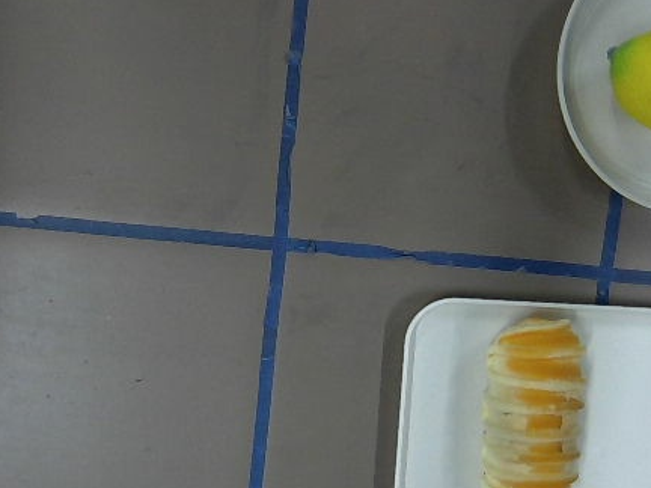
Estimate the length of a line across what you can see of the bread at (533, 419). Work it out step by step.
Physical size ≈ 6.6 cm
Endpoints: (482, 418), (581, 421)
Size in pixels = √((581 − 482)² + (421 − 418)²) = 99 px
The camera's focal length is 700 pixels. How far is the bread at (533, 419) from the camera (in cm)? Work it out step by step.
Distance = focal length × physical size ÷ size in pixels = 700 × 6.6 ÷ 99 = 46.7 cm
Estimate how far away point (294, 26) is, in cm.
48.8
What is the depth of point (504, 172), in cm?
49.9
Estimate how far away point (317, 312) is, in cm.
50.8
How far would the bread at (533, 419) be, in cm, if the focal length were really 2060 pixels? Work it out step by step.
Distance = focal length × physical size ÷ size in pixels = 2060 × 6.6 ÷ 99 = 137.3 cm
